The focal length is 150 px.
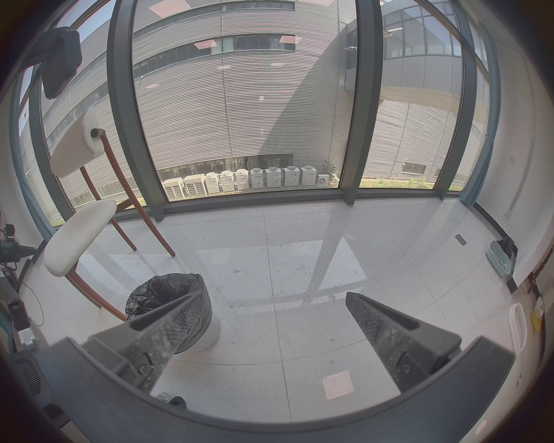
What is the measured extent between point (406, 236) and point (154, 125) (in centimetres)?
178.0

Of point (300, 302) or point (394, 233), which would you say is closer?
point (300, 302)

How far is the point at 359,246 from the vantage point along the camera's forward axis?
75.5 centimetres

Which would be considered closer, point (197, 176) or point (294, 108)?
point (294, 108)

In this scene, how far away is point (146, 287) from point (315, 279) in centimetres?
63.4

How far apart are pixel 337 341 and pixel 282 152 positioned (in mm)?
1053

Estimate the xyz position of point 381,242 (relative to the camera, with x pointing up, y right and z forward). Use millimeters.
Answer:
(-117, 624, 771)

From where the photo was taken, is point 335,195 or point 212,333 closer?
point 212,333

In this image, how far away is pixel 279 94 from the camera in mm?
712

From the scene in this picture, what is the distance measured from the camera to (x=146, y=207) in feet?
3.182

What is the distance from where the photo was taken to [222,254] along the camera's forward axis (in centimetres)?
72.9

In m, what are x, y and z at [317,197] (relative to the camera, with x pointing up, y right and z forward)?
(0.189, 0.308, 1.086)

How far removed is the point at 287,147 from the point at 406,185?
1.252 metres

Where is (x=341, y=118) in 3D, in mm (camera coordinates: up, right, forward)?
(695, 437, 823)

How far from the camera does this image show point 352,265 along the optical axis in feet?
2.198

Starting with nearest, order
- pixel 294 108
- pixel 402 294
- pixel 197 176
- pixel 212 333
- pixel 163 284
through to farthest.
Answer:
pixel 163 284
pixel 212 333
pixel 402 294
pixel 294 108
pixel 197 176

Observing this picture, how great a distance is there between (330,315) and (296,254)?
323 mm

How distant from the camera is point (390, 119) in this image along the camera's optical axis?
2.619ft

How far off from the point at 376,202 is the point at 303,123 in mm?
832

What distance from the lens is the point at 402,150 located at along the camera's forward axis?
0.966 m

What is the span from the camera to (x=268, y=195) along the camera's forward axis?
3.491ft

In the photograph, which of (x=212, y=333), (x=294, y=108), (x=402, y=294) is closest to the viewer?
(x=212, y=333)

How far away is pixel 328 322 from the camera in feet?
1.600
